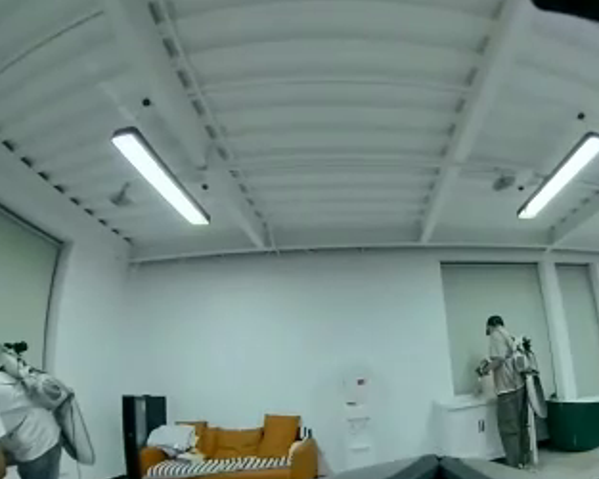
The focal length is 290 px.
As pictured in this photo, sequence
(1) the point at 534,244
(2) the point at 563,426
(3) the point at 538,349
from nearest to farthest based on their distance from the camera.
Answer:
(2) the point at 563,426 < (3) the point at 538,349 < (1) the point at 534,244

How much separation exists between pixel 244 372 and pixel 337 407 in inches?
43.28

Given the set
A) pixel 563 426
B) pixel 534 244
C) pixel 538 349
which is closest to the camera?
pixel 563 426

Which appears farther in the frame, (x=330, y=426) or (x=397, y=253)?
(x=397, y=253)

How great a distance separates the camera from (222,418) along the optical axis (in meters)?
2.984

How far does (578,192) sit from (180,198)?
144.58 inches

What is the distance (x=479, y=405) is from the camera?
2.036 m

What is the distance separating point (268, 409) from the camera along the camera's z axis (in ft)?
9.582

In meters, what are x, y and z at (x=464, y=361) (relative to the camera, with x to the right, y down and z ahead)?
(1.780, 1.346, 2.698)

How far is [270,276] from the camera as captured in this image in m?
3.582

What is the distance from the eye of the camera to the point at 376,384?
276.9 centimetres

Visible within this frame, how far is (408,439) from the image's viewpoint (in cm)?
241.6

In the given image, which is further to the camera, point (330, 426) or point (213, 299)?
point (213, 299)

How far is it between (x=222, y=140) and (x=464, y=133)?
1742mm

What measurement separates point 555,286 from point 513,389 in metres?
1.910

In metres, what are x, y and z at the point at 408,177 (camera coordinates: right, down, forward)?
(0.925, -0.591, 2.542)

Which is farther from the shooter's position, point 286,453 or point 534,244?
point 534,244

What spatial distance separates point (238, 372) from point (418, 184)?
270.7 centimetres

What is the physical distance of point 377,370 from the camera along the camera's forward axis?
283.0 cm

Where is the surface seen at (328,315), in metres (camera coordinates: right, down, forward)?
(0.288, 0.827, 3.230)

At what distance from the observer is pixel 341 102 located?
6.501 ft

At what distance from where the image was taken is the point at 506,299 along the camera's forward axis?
2924mm

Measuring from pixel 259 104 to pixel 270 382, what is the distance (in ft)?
8.422
